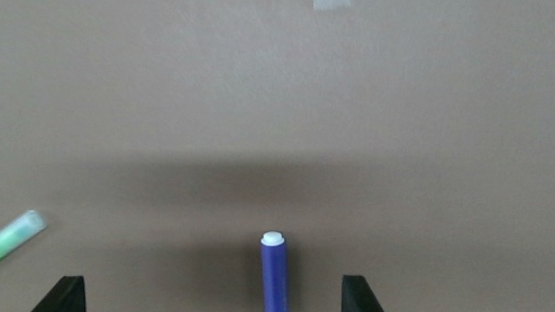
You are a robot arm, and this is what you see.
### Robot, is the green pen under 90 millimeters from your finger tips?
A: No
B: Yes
A

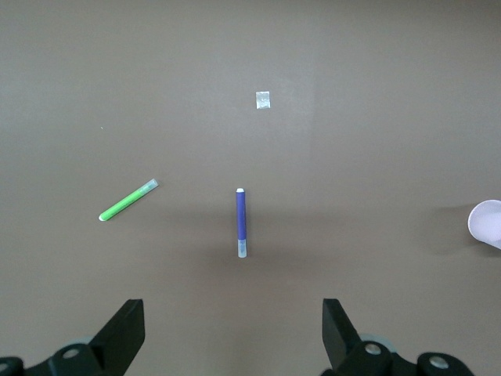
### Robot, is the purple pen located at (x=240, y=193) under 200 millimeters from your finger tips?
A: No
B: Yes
A

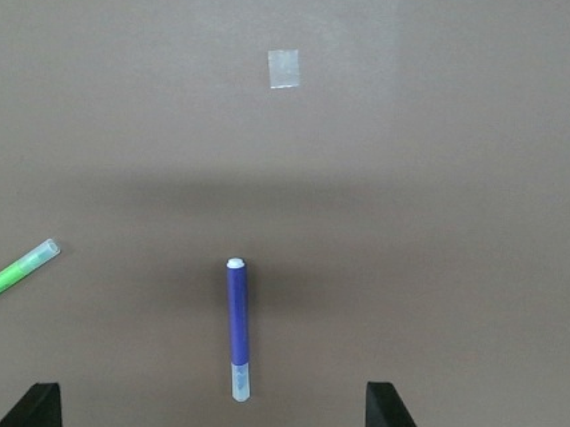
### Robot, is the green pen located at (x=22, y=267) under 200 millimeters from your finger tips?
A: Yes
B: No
B

